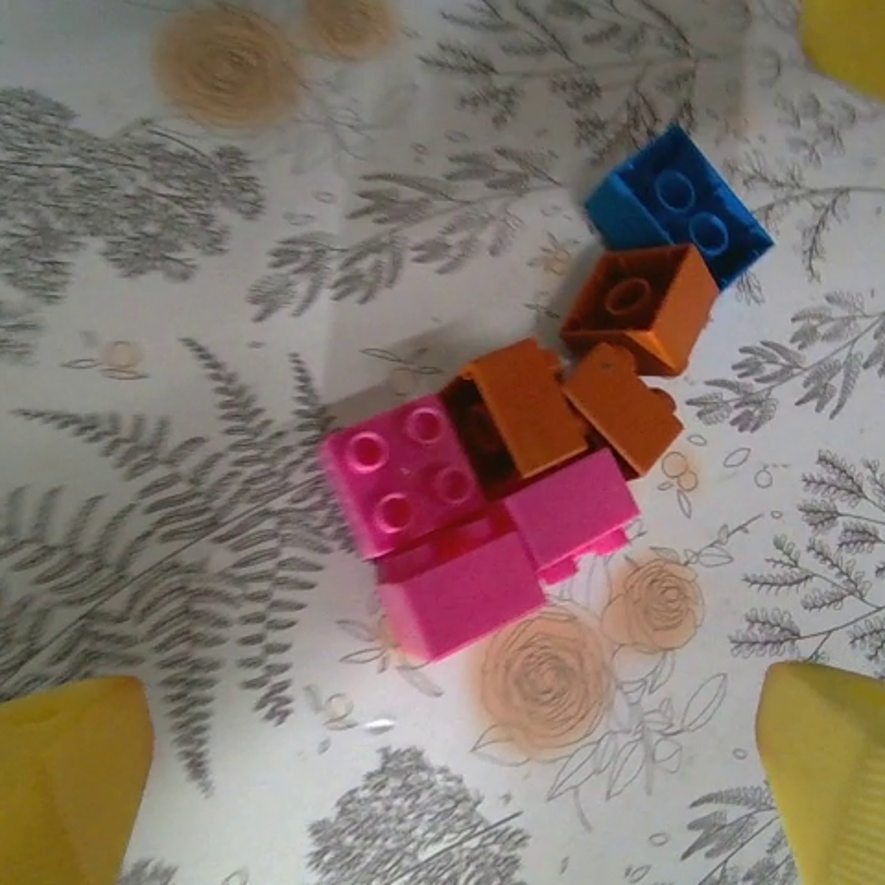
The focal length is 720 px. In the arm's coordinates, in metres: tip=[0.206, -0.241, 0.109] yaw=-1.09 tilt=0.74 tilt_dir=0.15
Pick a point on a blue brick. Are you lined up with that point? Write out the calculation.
Blue brick: at (664, 198)
Where the gripper would land, going straight down: (345, 665)
Offset right in the image ≈ 0.093 m
Offset up in the image ≈ 0.135 m
Image right, in the arm's axes = (cos(yaw), sin(yaw)) = (cos(-1.09), sin(-1.09)) = (0.462, -0.887)
Image up, in the arm's axes = (-sin(yaw), cos(yaw)) = (0.887, 0.462)
Move = offset right × image right + offset up × image up = 0.093 × (0.462, -0.887) + 0.135 × (0.887, 0.462) = (0.163, -0.020) m
New position = tip + move = (0.206, -0.241) + (0.163, -0.020) = (0.369, -0.261) m
Length of the move = √(0.163² + (-0.020)²) = 0.164 m
Lined up (within 0.02 m)? 0.164 ≥ 0.02, so no
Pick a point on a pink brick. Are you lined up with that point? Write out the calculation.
Pink brick: at (399, 469)
Where the gripper would land, going straight down: (345, 665)
Offset right in the image ≈ 0.009 m
Offset up in the image ≈ 0.046 m
Image right, in the arm's axes = (cos(yaw), sin(yaw)) = (cos(-1.09), sin(-1.09)) = (0.462, -0.887)
Image up, in the arm's axes = (-sin(yaw), cos(yaw)) = (0.887, 0.462)
Move = offset right × image right + offset up × image up = 0.009 × (0.462, -0.887) + 0.046 × (0.887, 0.462) = (0.045, 0.013) m
New position = tip + move = (0.206, -0.241) + (0.045, 0.013) = (0.251, -0.228) m
Length of the move = √(0.045² + 0.013²) = 0.047 m
Lined up (within 0.02 m)? 0.047 ≥ 0.02, so no
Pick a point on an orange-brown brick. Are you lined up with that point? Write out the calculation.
Orange-brown brick: at (648, 299)
Where the gripper would land, going straight down: (345, 665)
Offset right in the image ≈ 0.076 m
Offset up in the image ≈ 0.094 m
Image right, in the arm's axes = (cos(yaw), sin(yaw)) = (cos(-1.09), sin(-1.09)) = (0.462, -0.887)
Image up, in the arm's axes = (-sin(yaw), cos(yaw)) = (0.887, 0.462)
Move = offset right × image right + offset up × image up = 0.076 × (0.462, -0.887) + 0.094 × (0.887, 0.462) = (0.118, -0.024) m
New position = tip + move = (0.206, -0.241) + (0.118, -0.024) = (0.324, -0.265) m
Length of the move = √(0.118² + (-0.024)²) = 0.120 m
Lined up (within 0.02 m)? 0.120 ≥ 0.02, so no
